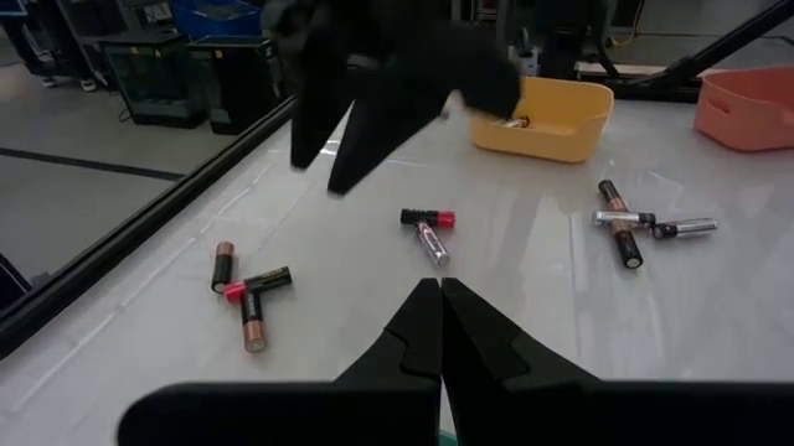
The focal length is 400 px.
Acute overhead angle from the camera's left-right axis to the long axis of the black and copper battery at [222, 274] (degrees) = 78
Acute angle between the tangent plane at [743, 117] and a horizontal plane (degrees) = 87
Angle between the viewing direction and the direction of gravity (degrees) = 52
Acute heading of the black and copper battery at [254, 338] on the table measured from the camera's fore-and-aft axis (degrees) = 18
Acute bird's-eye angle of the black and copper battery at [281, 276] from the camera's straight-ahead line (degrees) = 66
